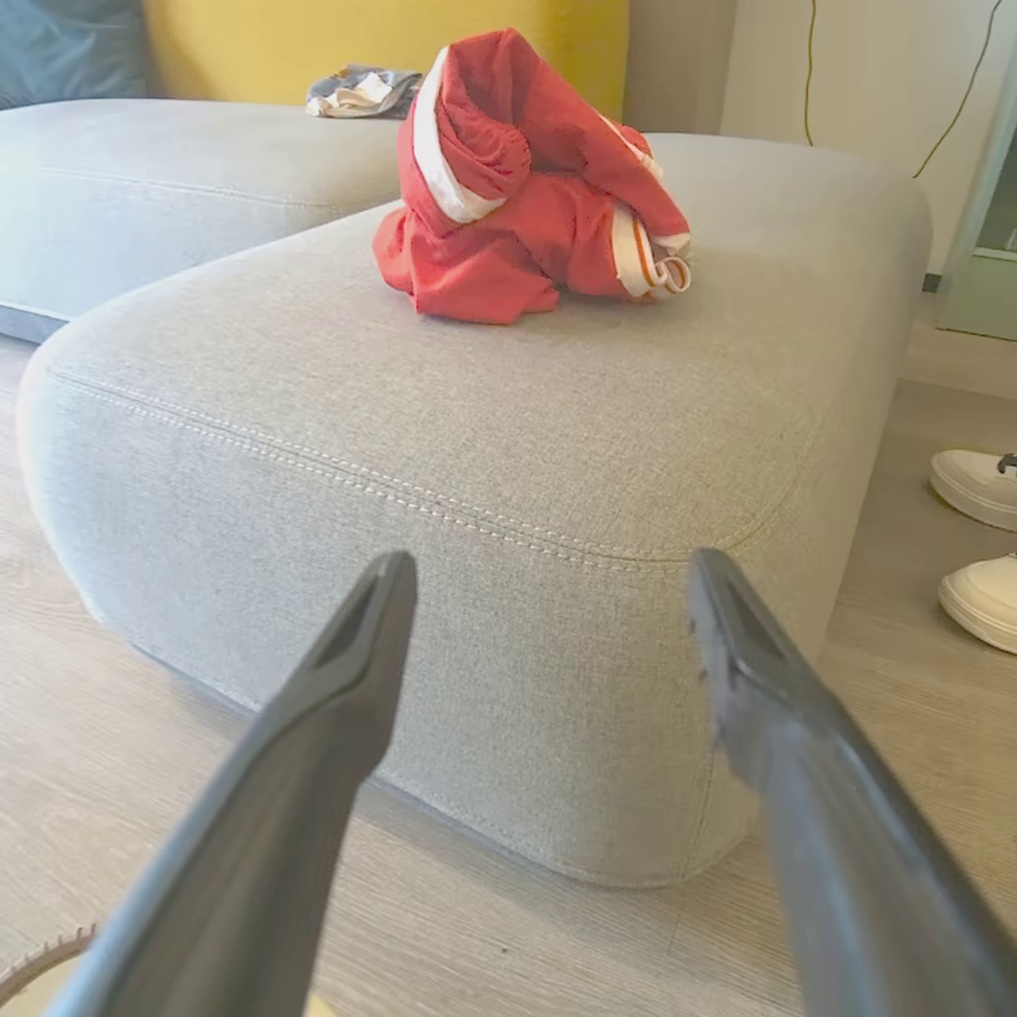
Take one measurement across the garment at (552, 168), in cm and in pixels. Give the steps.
Real size ≈ 14.5 cm
Opposite edges: (402, 194), (648, 152)
Size in pixels = √((648 − 402)² + (194 − 152)²) = 250 px
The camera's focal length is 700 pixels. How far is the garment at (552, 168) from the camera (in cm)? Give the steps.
Depth = focal length × real size / size in pixels = 700 × 14.5 / 250 = 40.6 cm
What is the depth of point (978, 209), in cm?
134.2
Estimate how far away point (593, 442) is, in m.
0.35
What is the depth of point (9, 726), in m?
0.61
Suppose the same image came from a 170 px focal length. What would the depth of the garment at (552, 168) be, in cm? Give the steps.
Depth = focal length × real size / size in pixels = 170 × 14.5 / 250 = 9.9 cm
